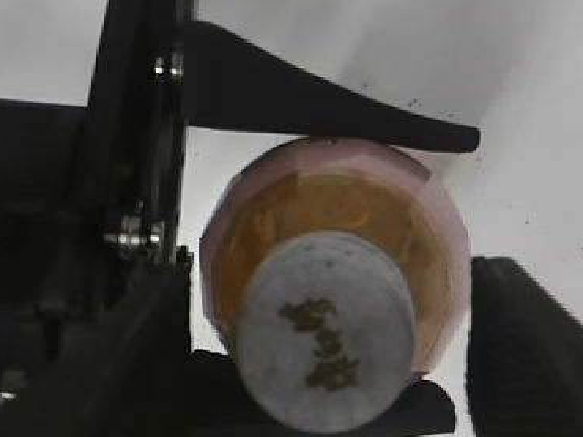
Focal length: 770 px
The cap at x=320, y=351 appears at a camera distance of 121 millimetres.
The spot at x=497, y=56 appears at a camera distance of 317 millimetres.
The spot at x=352, y=368 appears at a camera distance of 120 millimetres.
The spot at x=188, y=221 appears at a camera distance of 344 millimetres.
The spot at x=90, y=308 appears at a camera distance of 162 millimetres.
The spot at x=230, y=5 appears at a camera distance of 327 millimetres.
